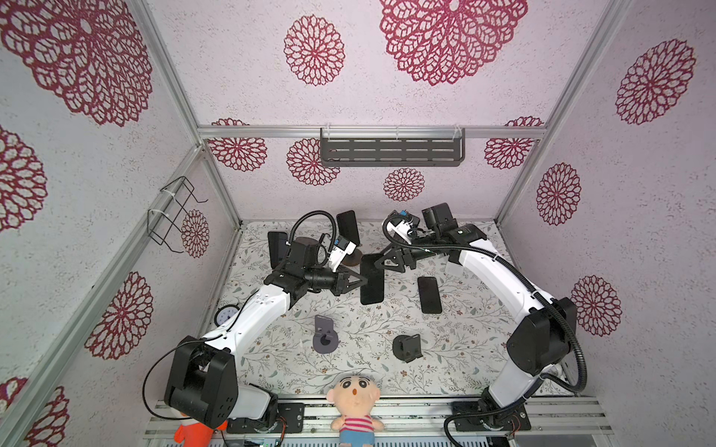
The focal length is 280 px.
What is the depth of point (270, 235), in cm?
96.7
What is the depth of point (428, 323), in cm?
93.6
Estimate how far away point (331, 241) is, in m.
0.705
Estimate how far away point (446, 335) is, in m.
0.910
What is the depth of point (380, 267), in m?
0.730
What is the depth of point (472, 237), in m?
0.598
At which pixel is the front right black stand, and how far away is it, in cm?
(404, 344), 80.3 cm
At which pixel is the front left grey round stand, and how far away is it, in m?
(325, 339), 0.846 m
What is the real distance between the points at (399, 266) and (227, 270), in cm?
74.2
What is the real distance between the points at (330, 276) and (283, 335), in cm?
34.4
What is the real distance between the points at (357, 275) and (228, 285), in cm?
56.2
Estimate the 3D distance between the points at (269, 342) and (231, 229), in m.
0.613
